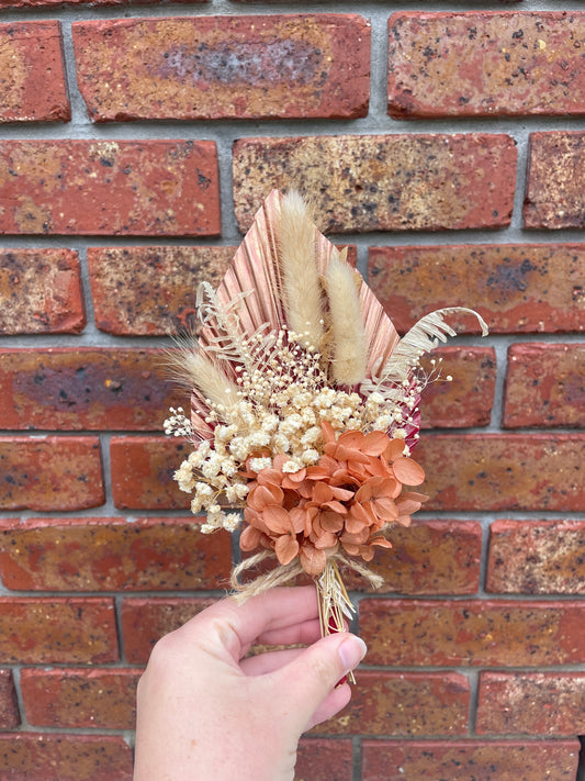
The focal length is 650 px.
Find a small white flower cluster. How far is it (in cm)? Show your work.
Position in the image: (274, 423)
Edge pixels: (176, 476), (411, 388)
Apparent size = sqrt((411 - 176)^2 + (476 - 388)^2) = 251 px
Physical size ≈ 13.4 cm
Distance from the camera = focal length * physical size / apparent size = 650 * 13.4 / 251 = 34.7 cm
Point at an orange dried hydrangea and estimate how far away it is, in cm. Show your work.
Position in the image: (333, 501)
Edge pixels: (240, 538), (418, 466)
Apparent size = sqrt((418 - 240)^2 + (538 - 466)^2) = 192 px
Physical size ≈ 9.9 cm
Distance from the camera = focal length * physical size / apparent size = 650 * 9.9 / 192 = 33.5 cm
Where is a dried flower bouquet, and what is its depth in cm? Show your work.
Position in the image: (303, 408)
Edge pixels: (287, 197), (326, 632)
Apparent size = sqrt((326 - 287)^2 + (632 - 197)^2) = 437 px
Physical size ≈ 23.7 cm
Distance from the camera = focal length * physical size / apparent size = 650 * 23.7 / 437 = 35.3 cm
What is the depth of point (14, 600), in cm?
50.6
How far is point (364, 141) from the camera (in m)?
0.420
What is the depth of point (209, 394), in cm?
36.0
